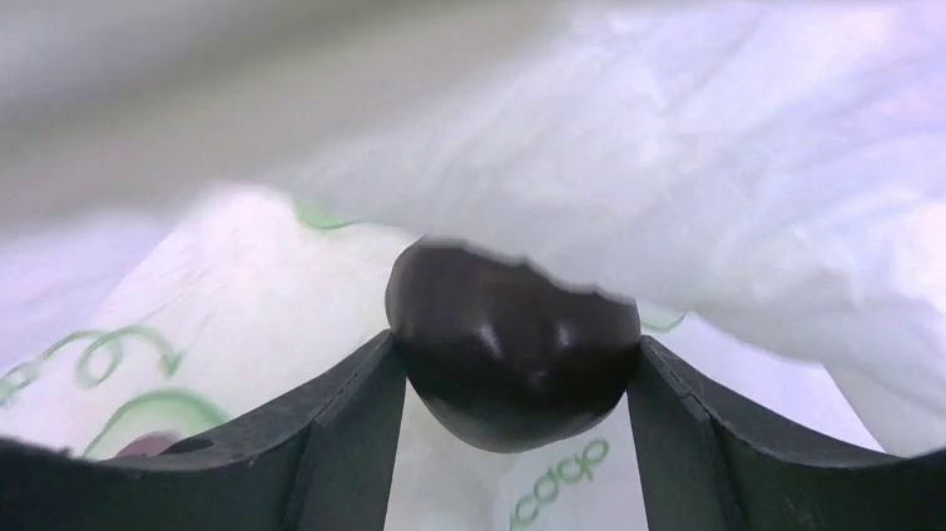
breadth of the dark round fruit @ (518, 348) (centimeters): 6.1
